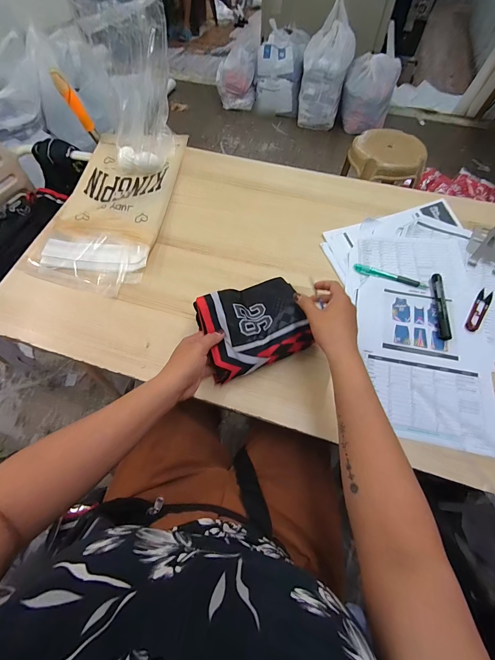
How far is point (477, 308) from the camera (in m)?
0.526
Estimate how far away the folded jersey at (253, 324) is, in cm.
47.9
